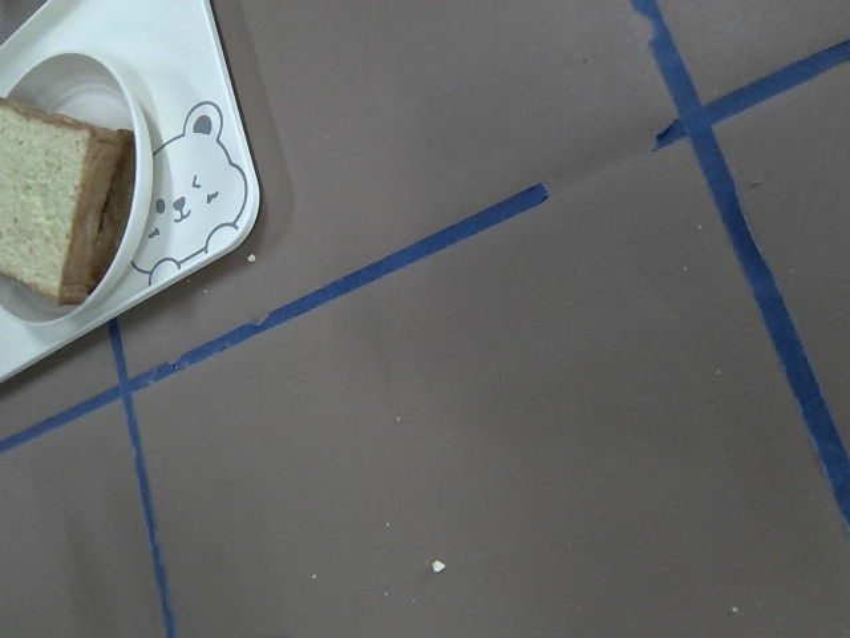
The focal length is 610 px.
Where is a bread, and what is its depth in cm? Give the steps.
Position in the image: (60, 162)
Edge pixels: (67, 117), (67, 303)
Apparent size = 303 - 117 = 186 px
Real size: about 12.5 cm
Distance from the camera = focal length * real size / apparent size = 610 * 12.5 / 186 = 41.0 cm
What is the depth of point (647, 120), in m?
0.286
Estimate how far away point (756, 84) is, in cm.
26.7
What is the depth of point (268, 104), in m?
0.392
